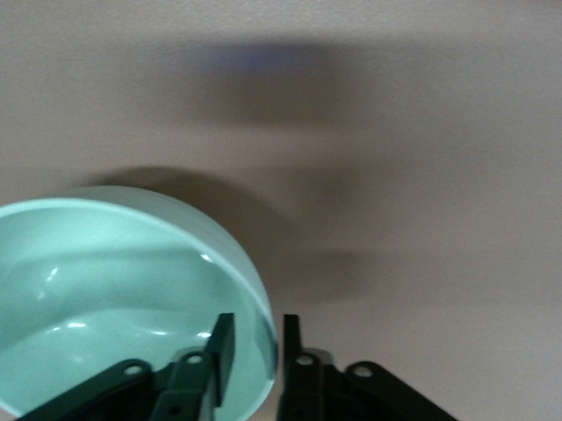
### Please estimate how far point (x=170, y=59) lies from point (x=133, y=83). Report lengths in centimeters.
1.9

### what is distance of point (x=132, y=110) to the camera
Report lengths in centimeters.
14.6

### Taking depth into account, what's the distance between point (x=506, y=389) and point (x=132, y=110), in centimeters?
27.6

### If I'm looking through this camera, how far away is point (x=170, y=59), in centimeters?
13.7

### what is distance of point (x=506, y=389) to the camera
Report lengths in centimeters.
22.1

